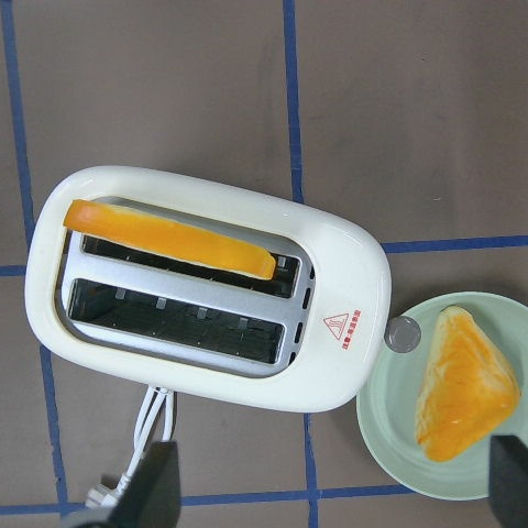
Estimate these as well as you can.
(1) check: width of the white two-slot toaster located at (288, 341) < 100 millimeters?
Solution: No.
